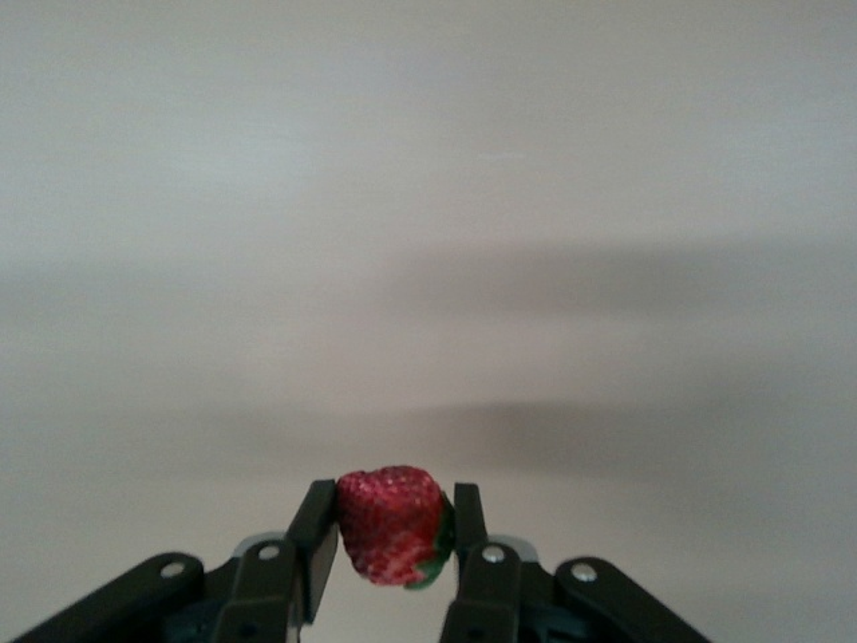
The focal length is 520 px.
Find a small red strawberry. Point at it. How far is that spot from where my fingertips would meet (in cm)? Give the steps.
Where the fingertips would meet: at (397, 512), depth ≈ 16.4 cm
Small red strawberry: at (394, 512), depth ≈ 13.7 cm
Forward = object depth - fingertip depth = 13.7 - 16.4 = -2.7 cm
Right of the fingertips ≈ 0.1 cm
Down from the fingertips ≈ -1.0 cm
Total distance = √(forward² + right² + down²) = √((-2.7)² + 0.1² + (-1.0)²) = 2.9 cm
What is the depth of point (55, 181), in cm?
24.0
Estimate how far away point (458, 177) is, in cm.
22.9
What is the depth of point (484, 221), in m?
0.233
